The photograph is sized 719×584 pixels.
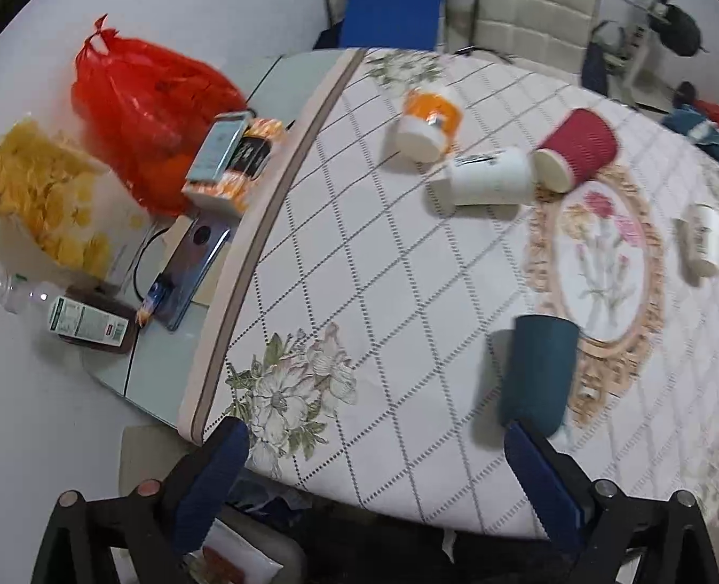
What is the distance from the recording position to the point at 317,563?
0.626 m

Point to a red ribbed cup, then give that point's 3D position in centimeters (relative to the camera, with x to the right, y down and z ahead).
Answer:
[577, 149], at (24.9, -17.5, 29.5)

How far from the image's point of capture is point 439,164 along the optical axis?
0.383 meters

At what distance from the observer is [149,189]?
0.390 meters

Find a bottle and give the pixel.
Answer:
(69, 316)

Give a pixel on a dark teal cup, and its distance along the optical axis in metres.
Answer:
(541,373), 0.238 metres

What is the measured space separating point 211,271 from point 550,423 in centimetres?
41.4

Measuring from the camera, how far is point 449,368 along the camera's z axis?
311 mm

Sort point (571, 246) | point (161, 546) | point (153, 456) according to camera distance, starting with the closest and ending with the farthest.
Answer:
point (161, 546) < point (571, 246) < point (153, 456)

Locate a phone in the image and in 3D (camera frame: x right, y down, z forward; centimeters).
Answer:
(191,266), at (-22.2, -3.8, 39.5)

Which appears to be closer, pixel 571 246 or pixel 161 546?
pixel 161 546

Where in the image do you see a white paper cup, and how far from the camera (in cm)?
(489, 176), 30.7 cm

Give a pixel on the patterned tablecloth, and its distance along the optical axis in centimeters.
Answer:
[372,304], 34.4 centimeters

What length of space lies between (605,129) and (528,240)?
18.9cm

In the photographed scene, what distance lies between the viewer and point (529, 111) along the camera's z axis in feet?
1.289

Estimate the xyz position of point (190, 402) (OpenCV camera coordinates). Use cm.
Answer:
(-20.8, 12.8, 34.5)

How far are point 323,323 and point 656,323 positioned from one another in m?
0.408

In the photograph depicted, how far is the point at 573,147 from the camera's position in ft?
0.969

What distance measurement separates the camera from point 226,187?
1.200 ft

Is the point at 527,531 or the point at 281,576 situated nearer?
the point at 527,531

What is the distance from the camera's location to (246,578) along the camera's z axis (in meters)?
0.461

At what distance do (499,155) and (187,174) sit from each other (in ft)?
1.235

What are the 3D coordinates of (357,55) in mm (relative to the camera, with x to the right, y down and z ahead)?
(-10, -434, 486)
